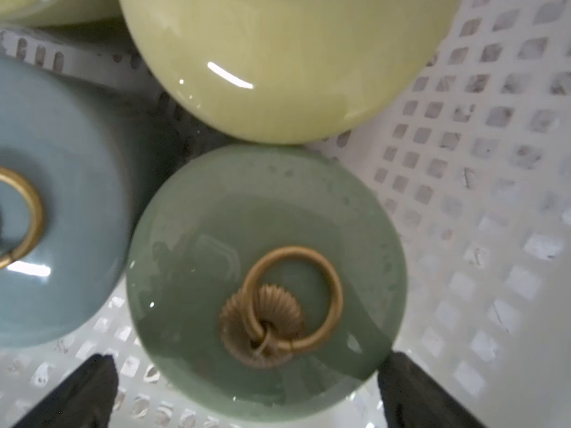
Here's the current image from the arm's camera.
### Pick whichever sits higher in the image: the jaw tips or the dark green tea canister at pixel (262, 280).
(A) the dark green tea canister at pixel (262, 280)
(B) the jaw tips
(A)

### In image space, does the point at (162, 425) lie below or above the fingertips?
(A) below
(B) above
(A)

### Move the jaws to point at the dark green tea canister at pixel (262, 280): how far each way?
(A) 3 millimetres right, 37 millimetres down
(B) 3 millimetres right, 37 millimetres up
(B)

